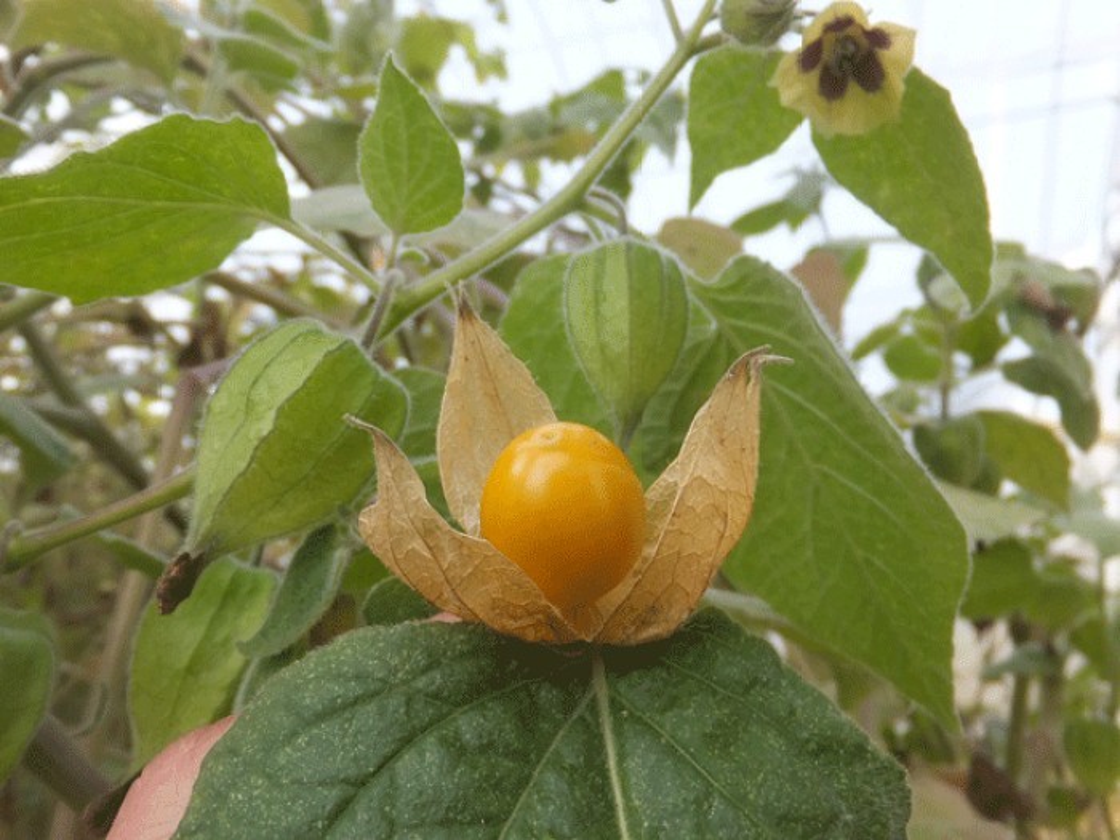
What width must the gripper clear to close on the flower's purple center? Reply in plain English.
Just about 13 millimetres.
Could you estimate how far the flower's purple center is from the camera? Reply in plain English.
It's roughly 207 millimetres from the lens.
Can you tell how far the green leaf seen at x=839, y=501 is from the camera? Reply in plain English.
216 millimetres, roughly.
